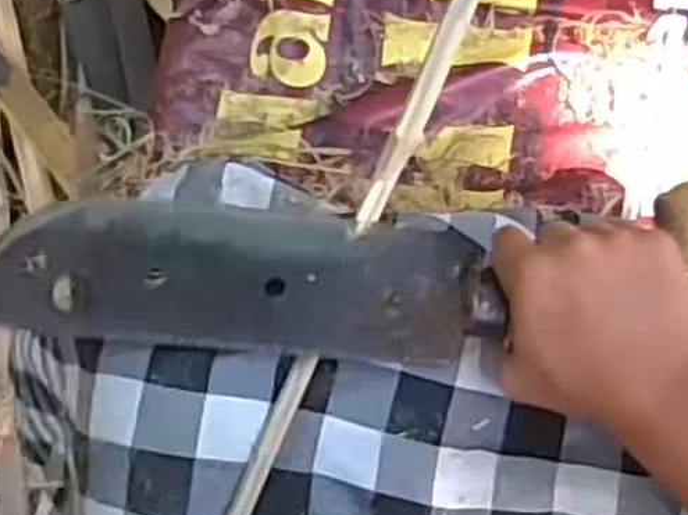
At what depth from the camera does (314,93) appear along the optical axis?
68.4 cm

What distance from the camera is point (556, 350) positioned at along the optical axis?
0.41 meters

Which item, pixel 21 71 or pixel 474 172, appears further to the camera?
pixel 21 71

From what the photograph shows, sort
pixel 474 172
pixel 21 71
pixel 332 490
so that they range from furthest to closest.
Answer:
pixel 21 71 → pixel 474 172 → pixel 332 490

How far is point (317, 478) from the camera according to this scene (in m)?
0.45

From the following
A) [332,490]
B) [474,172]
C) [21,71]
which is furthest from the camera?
[21,71]

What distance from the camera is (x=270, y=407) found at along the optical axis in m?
0.46

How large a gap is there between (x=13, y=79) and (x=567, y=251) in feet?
2.44

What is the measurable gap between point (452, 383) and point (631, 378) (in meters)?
0.10

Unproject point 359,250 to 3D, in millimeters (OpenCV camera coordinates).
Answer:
(8, -3, 451)

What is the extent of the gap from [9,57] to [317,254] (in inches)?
27.08

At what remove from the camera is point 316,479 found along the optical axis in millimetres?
445

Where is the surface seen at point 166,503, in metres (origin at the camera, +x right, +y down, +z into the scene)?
(-0.079, 0.111, 0.448)

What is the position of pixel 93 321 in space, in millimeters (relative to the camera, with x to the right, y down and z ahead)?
(-112, 30, 460)

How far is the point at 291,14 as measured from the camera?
689mm

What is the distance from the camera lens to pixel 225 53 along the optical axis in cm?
69.5

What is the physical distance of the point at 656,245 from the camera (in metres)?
0.41

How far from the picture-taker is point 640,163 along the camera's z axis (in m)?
0.62

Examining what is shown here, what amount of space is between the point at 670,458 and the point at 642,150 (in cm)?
29.3

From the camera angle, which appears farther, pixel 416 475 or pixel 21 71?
pixel 21 71

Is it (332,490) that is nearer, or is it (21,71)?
(332,490)

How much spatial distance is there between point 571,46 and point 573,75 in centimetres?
2.0

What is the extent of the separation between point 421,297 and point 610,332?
0.09 meters
